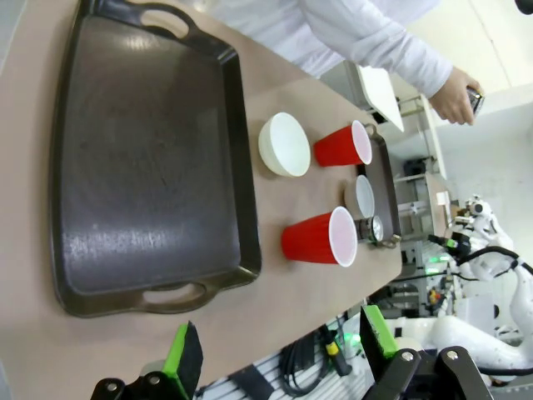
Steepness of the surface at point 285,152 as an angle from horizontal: 2 degrees
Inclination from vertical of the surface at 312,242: 10 degrees
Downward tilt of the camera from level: 38 degrees
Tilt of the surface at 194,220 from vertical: 90 degrees
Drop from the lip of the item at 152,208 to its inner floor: 22 mm
